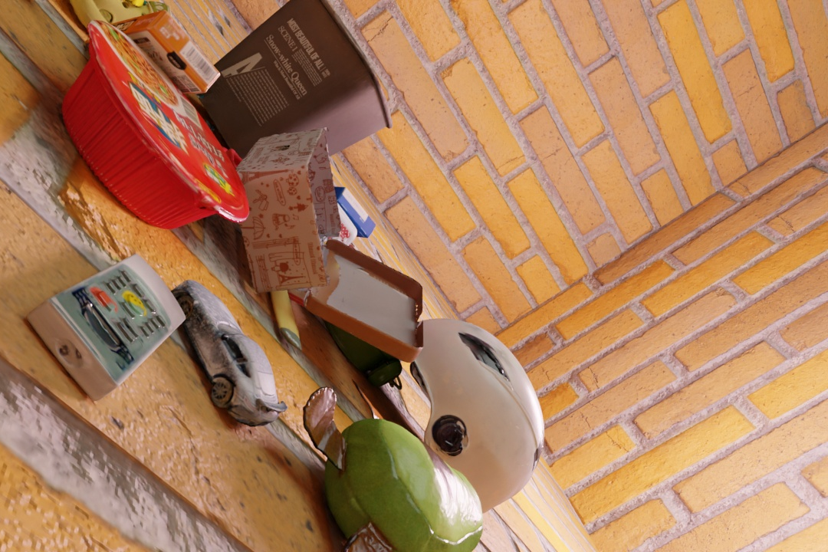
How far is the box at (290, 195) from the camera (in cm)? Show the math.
Edge pixels: (239, 225), (354, 226)
Physical size: about 14.7 cm
Apparent size = sqrt((354 - 239)^2 + (226 - 225)^2) = 115 px
Focal length: about 700 px
Distance from the camera = focal length * physical size / apparent size = 700 * 14.7 / 115 = 89.5 cm
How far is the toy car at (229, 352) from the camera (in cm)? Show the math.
Edge pixels: (194, 280), (251, 426)
Physical size: about 11.1 cm
Apparent size = sqrt((251 - 194)^2 + (426 - 280)^2) = 157 px
Distance from the camera = focal length * physical size / apparent size = 700 * 11.1 / 157 = 49.5 cm
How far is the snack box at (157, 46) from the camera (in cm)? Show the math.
Edge pixels: (77, 0), (207, 90)
Physical size: about 15.1 cm
Apparent size = sqrt((207 - 77)^2 + (90 - 0)^2) = 158 px
Distance from the camera = focal length * physical size / apparent size = 700 * 15.1 / 158 = 66.9 cm
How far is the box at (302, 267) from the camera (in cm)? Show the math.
Edge pixels: (267, 136), (405, 362)
Physical size: about 28.7 cm
Apparent size = sqrt((405 - 267)^2 + (362 - 136)^2) = 265 px
Distance from the camera = focal length * physical size / apparent size = 700 * 28.7 / 265 = 75.8 cm
